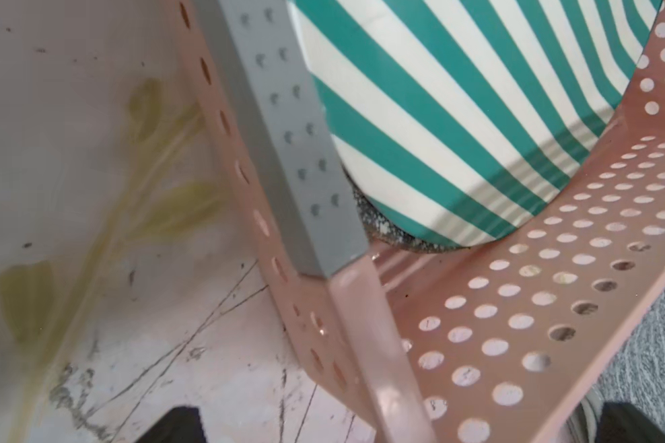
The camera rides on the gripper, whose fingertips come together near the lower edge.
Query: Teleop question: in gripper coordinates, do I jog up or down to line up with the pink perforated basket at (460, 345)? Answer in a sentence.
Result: The gripper should go down.
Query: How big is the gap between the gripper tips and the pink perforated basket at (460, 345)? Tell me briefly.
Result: 6.3 centimeters, roughly.
